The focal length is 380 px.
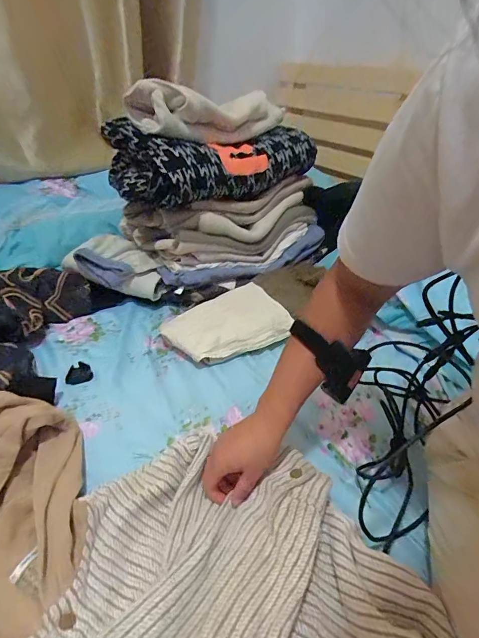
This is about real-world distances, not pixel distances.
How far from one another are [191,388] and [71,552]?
0.864 feet

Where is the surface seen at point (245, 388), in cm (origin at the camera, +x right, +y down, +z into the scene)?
(0.9, 11.0, 61.1)

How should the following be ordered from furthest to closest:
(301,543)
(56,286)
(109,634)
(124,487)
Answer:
1. (56,286)
2. (124,487)
3. (301,543)
4. (109,634)

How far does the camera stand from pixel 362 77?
3.801 ft

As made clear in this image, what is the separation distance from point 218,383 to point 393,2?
1337 mm

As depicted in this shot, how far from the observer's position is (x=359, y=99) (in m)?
1.211

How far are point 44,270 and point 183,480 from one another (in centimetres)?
52.0

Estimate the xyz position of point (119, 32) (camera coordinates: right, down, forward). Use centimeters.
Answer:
(-31.6, -75.8, 99.9)

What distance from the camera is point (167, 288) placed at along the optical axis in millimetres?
749

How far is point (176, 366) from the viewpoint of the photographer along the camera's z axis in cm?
64.7

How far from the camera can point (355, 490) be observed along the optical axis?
1.541ft

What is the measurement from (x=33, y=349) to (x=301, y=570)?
1.746 ft

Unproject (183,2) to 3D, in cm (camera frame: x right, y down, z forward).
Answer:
(-14.8, -84.2, 100.3)

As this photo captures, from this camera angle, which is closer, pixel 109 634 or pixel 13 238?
pixel 109 634

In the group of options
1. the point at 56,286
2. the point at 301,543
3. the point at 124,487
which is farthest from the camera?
the point at 56,286

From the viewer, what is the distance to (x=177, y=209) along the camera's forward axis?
26.30 inches

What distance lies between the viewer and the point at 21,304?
2.110 feet

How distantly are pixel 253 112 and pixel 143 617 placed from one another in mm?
834

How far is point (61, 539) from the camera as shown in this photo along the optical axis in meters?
0.410

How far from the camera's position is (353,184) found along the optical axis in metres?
0.885

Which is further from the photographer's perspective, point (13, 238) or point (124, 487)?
point (13, 238)

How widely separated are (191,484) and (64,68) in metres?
0.989
